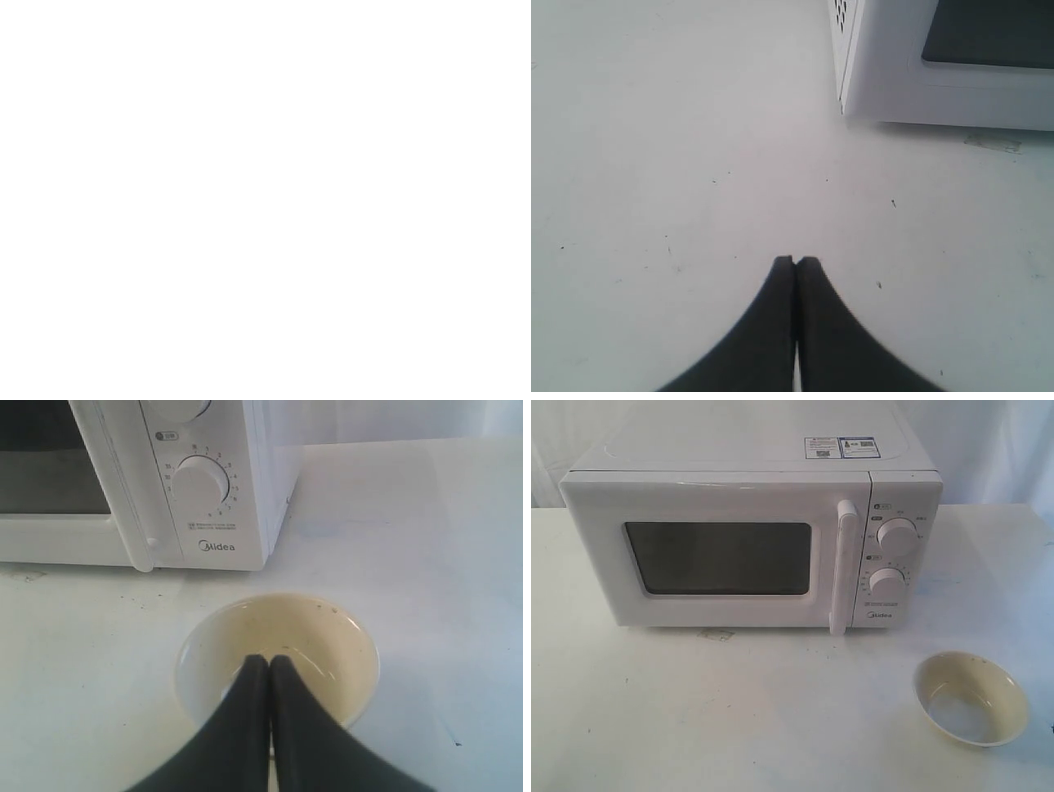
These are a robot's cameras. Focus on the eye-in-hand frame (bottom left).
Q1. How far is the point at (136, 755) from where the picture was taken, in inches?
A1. 10.6in

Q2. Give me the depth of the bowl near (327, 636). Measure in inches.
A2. 11.6in

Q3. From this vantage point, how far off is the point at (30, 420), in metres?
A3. 0.350m

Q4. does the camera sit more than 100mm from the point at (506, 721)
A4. yes

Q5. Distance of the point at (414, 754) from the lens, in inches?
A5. 9.7in

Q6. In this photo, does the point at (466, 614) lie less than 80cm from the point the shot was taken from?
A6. yes

